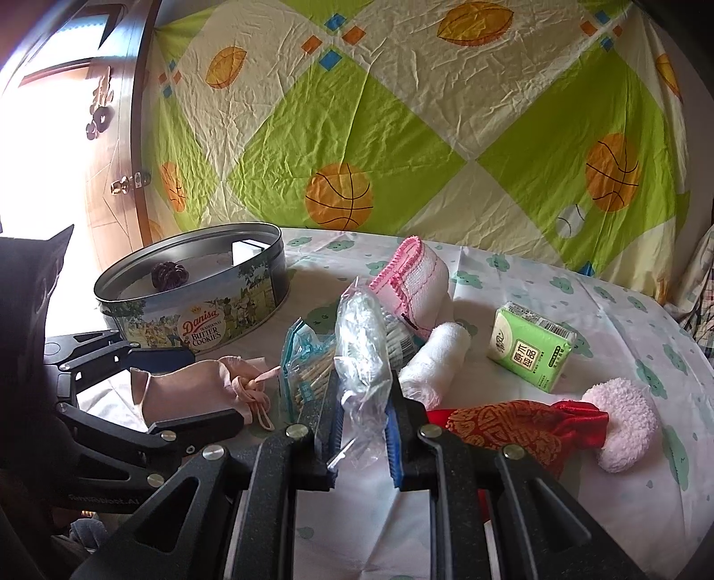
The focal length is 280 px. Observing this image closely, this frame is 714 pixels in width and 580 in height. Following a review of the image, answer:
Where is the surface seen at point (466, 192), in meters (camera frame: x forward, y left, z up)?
(0.440, -0.193, 0.207)

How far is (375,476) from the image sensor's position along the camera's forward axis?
0.129 m

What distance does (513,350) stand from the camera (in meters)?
0.189

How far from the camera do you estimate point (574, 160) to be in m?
0.324

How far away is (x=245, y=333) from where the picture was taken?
0.817 feet

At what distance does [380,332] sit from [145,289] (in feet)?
1.287

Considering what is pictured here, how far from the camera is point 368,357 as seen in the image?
0.098 meters

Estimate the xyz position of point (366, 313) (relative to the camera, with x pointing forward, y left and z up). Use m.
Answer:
(0.109, -0.002, -0.003)

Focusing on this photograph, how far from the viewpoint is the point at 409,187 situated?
46.5cm

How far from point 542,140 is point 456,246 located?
0.270m

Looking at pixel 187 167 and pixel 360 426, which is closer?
pixel 360 426

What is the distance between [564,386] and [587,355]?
0.072 meters

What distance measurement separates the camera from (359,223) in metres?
0.541

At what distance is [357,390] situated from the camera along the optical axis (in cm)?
9.7

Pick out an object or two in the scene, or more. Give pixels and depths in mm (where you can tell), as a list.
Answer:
- pink-edged folded cloth [414,278]: 222 mm
- fluffy pink puff [625,422]
- clear crinkled plastic bag [361,352]
- green tissue pack [530,352]: 177 mm
- rolled white towel [435,359]: 171 mm

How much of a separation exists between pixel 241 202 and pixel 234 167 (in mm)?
93

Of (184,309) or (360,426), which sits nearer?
(360,426)

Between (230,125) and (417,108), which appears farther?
(230,125)
